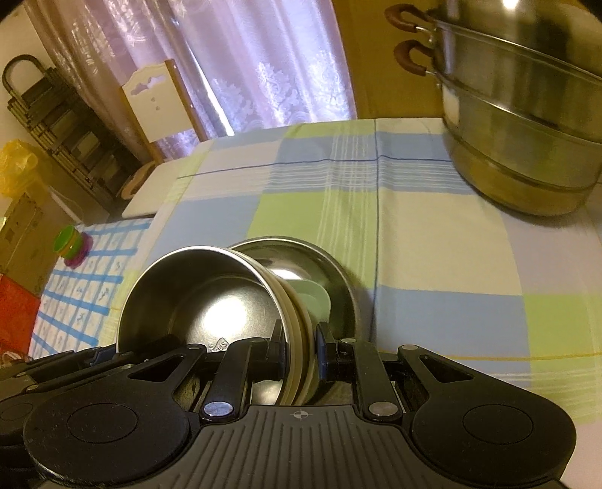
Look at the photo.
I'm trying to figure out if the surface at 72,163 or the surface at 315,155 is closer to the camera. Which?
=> the surface at 315,155
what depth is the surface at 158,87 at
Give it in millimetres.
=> 1008 mm
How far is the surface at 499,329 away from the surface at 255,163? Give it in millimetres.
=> 452 mm
